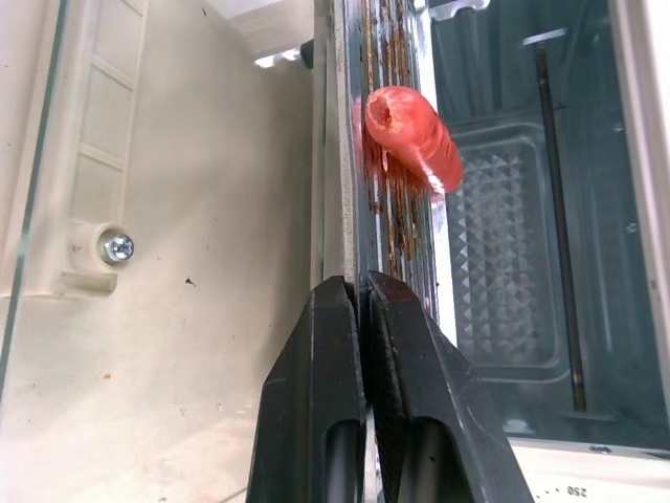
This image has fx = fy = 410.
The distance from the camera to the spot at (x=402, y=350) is 7 cm.
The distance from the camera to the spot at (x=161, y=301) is 18 cm.
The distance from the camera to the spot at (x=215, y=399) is 21 cm.
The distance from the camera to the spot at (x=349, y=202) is 10 cm.
